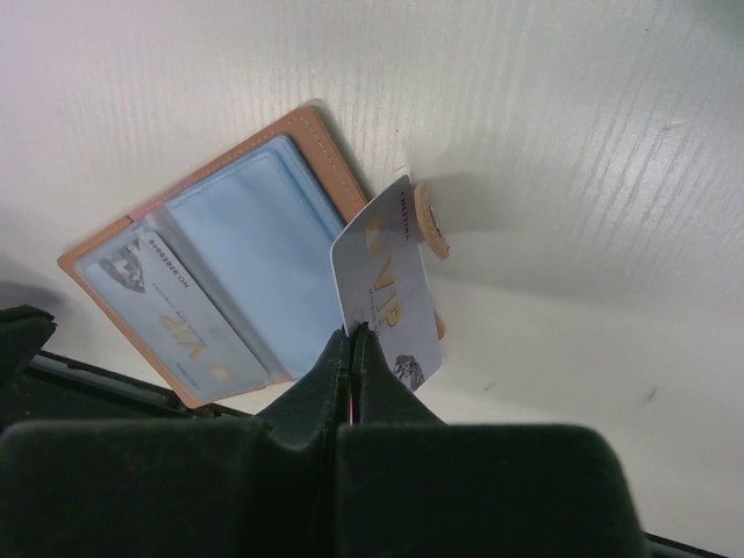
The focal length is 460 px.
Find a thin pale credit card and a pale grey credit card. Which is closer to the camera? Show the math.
Thin pale credit card: pixel (376, 255), depth ≈ 13.8 cm
Pale grey credit card: pixel (141, 278), depth ≈ 20.3 cm
Compare the depths: 13.8 < 20.3
Closer to the camera: thin pale credit card
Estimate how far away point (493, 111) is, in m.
0.14
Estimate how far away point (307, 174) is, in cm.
15.5
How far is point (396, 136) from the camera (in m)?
0.15
